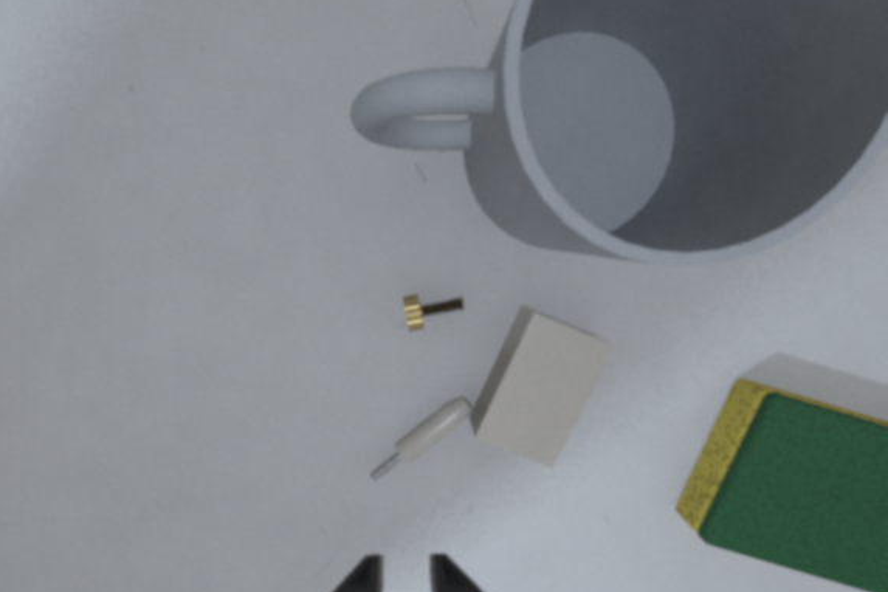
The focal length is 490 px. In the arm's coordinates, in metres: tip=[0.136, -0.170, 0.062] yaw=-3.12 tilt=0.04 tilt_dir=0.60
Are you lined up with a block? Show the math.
Block: pixel (538, 386)
Spot straight below the gripper: (412, 397)
Offset right in the image: about 0.048 m
Offset up in the image: about 0.012 m
Image right, in the arm's axes = (cos(yaw), sin(yaw)) = (cos(-3.12), sin(-3.12)) = (-1.000, -0.022)
Image up, in the arm's axes = (-sin(yaw), cos(yaw)) = (0.022, -1.000)
Move = offset right * image right + offset up * image up = 0.048 * (-1.000, -0.022) + 0.012 * (0.022, -1.000) = (-0.048, -0.013) m
Goal = tip + move = (0.136, -0.170) + (-0.048, -0.013) = (0.088, -0.183) m
Length of the move = sqrt((-0.048)^2 + (-0.013)^2) = 0.050 m
Lined up (within 0.02 m)? 0.050 >= 0.02, so no
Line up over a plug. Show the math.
Plug: pixel (426, 434)
Spot straight below the gripper: (412, 397)
Offset right in the image: about 0.006 m
Offset up in the image: about -0.012 m
Image right, in the arm's axes = (cos(yaw), sin(yaw)) = (cos(-3.12), sin(-3.12)) = (-1.000, -0.022)
Image up, in the arm's axes = (-sin(yaw), cos(yaw)) = (0.022, -1.000)
Move = offset right * image right + offset up * image up = 0.006 * (-1.000, -0.022) + (-0.012) * (0.022, -1.000) = (-0.006, 0.012) m
Goal = tip + move = (0.136, -0.170) + (-0.006, 0.012) = (0.130, -0.158) m
Length of the move = sqrt((-0.006)^2 + 0.012^2) = 0.013 m
Lined up before the move (within 0.02 m)? 0.013 < 0.02, so yes
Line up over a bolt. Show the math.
Bolt: pixel (433, 307)
Spot straight below the gripper: (412, 397)
Offset right in the image: about 0.009 m
Offset up in the image: about 0.041 m
Image right, in the arm's axes = (cos(yaw), sin(yaw)) = (cos(-3.12), sin(-3.12)) = (-1.000, -0.022)
Image up, in the arm's axes = (-sin(yaw), cos(yaw)) = (0.022, -1.000)
Move = offset right * image right + offset up * image up = 0.009 * (-1.000, -0.022) + 0.041 * (0.022, -1.000) = (-0.008, -0.041) m
Goal = tip + move = (0.136, -0.170) + (-0.008, -0.041) = (0.128, -0.211) m
Length of the move = sqrt((-0.008)^2 + (-0.041)^2) = 0.042 m
Lined up before the move (within 0.02 m)? 0.042 >= 0.02, so no
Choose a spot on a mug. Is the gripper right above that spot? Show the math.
Mug: pixel (660, 107)
Spot straight below the gripper: (412, 397)
Offset right in the image: about 0.092 m
Offset up in the image: about 0.113 m
Image right, in the arm's axes = (cos(yaw), sin(yaw)) = (cos(-3.12), sin(-3.12)) = (-1.000, -0.022)
Image up, in the arm's axes = (-sin(yaw), cos(yaw)) = (0.022, -1.000)
Move = offset right * image right + offset up * image up = 0.092 * (-1.000, -0.022) + 0.113 * (0.022, -1.000) = (-0.090, -0.115) m
Goal = tip + move = (0.136, -0.170) + (-0.090, -0.115) = (0.046, -0.285) m
Length of the move = sqrt((-0.090)^2 + (-0.115)^2) = 0.146 m
Lined up (within 0.02 m)? 0.146 >= 0.02, so no
